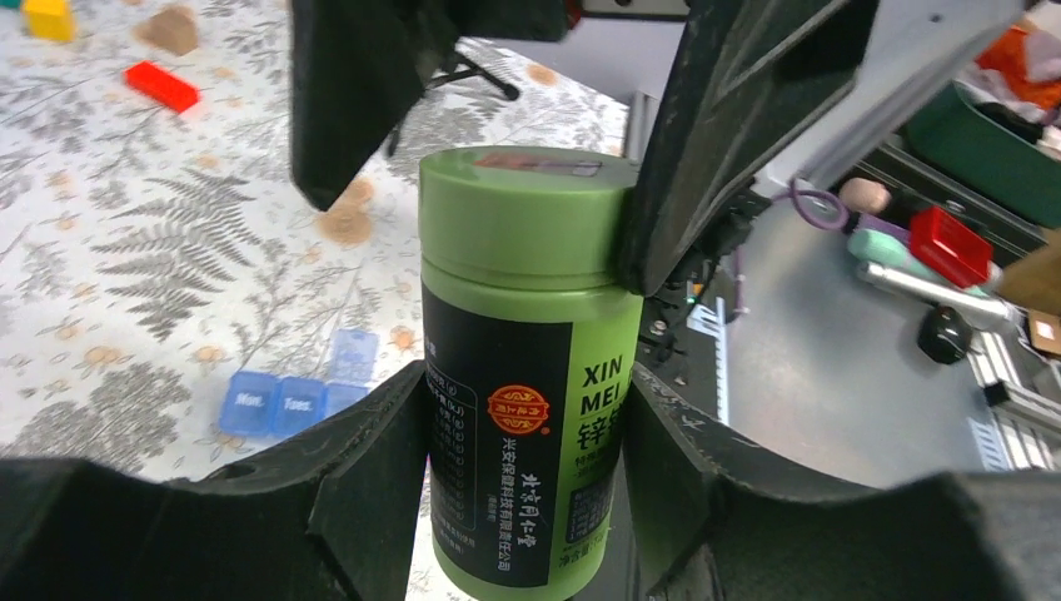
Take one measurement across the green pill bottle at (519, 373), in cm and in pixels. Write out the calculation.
Actual size ≈ 4.4 cm
Opposite edges: (426, 377), (630, 369)
Size in the image = sqrt((630 - 426)^2 + (377 - 369)^2) = 204 px
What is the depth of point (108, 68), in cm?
45.8
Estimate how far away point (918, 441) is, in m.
0.573
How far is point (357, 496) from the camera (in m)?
0.083
